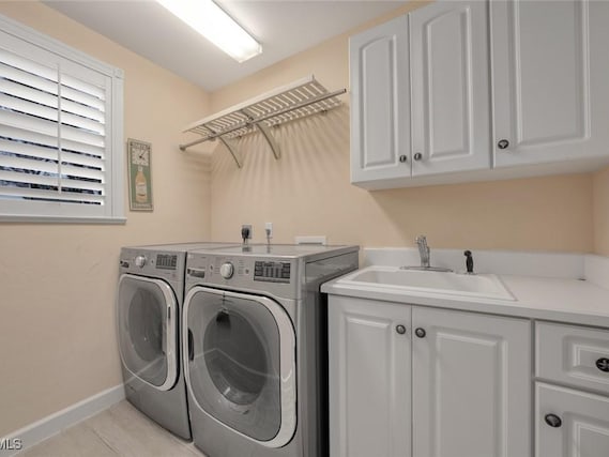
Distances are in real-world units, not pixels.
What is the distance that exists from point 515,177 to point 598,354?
0.91m

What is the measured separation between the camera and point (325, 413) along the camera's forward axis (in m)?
1.29

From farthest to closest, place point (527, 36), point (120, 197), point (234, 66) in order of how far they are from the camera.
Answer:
point (234, 66) > point (120, 197) > point (527, 36)

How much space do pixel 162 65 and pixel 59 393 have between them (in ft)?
8.02

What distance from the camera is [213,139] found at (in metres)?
2.23

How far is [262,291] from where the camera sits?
1.17 meters

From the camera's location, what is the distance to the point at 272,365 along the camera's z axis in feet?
3.82

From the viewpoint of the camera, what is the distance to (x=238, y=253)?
132cm

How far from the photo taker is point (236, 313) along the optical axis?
1.24 metres

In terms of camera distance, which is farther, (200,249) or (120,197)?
(120,197)

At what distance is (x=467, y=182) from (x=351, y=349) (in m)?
1.13

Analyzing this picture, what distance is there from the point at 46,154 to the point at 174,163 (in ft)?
2.89

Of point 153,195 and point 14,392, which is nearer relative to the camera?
point 14,392

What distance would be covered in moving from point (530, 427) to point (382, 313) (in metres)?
0.54

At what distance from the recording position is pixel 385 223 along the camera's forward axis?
179cm

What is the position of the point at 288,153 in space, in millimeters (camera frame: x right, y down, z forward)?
(-136, -601, 2142)

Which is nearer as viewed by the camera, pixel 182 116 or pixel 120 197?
pixel 120 197

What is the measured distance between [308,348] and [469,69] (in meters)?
1.42

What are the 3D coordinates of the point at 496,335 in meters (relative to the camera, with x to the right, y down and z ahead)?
(0.63, 0.35, 0.92)

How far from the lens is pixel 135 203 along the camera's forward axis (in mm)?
1957

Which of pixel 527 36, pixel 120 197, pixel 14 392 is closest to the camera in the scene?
pixel 527 36

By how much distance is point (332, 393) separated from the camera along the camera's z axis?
3.93 ft

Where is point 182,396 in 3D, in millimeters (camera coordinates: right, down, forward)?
(-688, 941, 1462)
